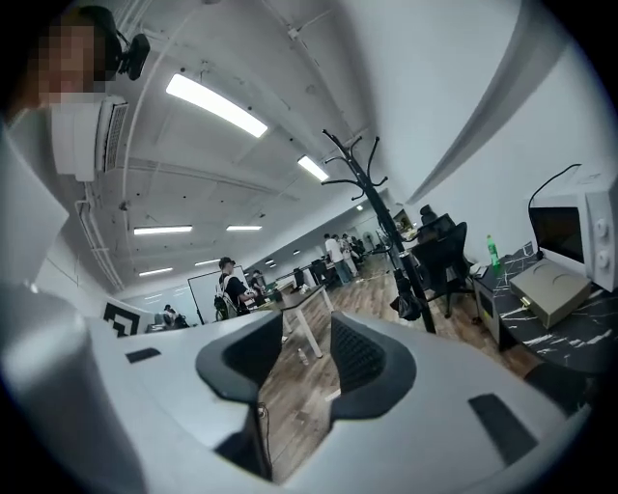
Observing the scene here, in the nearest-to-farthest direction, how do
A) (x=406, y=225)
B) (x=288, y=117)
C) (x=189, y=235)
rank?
(x=288, y=117)
(x=406, y=225)
(x=189, y=235)

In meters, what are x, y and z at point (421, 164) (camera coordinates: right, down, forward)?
(1.529, -1.046, 1.556)

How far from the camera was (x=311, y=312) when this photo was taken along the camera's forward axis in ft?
10.778

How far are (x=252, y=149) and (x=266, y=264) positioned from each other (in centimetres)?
394.7

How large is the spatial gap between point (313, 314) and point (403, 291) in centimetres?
291.0

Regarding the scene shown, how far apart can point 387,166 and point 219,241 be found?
6.530 meters

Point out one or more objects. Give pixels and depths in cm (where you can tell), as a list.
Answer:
- stand (375,198): 68.9 cm
- umbrella (409,298)

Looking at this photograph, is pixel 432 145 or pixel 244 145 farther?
pixel 244 145

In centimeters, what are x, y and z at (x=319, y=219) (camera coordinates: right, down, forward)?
(34.0, -73.2, 481.4)

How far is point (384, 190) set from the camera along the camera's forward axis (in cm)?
390.8

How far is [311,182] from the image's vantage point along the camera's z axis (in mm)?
4393

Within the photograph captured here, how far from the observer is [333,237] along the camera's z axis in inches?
190.37

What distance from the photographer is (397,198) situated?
3652 millimetres

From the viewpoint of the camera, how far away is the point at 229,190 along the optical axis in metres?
3.323

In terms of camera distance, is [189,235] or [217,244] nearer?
[189,235]

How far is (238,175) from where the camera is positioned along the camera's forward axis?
9.528 ft

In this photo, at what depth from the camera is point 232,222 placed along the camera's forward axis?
4.902 m

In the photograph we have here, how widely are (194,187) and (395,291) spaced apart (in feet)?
15.241
